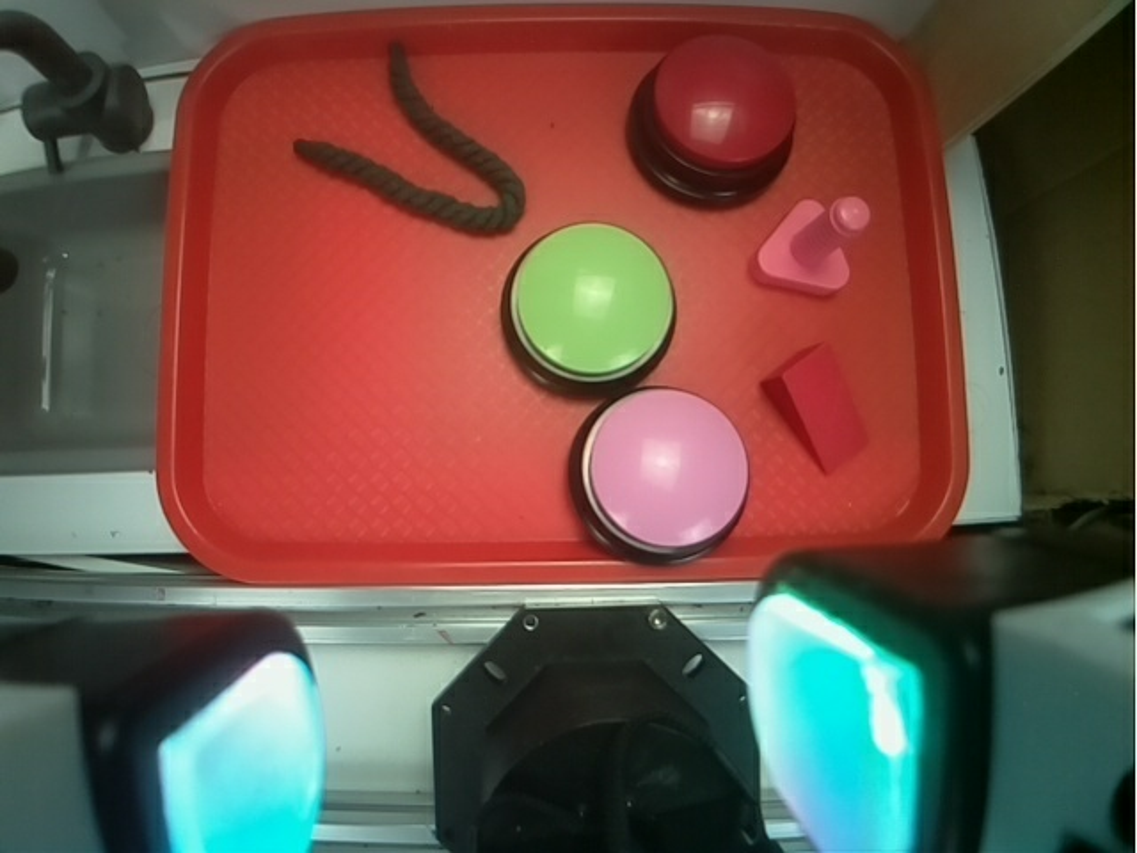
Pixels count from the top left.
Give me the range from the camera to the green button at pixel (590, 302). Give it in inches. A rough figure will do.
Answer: around 11 in
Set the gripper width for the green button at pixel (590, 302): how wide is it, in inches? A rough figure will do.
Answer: around 3 in
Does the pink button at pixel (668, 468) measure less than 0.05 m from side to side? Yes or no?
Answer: no
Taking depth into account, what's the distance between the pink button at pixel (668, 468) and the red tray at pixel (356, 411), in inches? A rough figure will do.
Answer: around 6 in
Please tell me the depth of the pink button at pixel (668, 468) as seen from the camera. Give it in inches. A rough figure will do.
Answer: around 10 in
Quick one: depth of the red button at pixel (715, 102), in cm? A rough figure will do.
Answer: around 28 cm
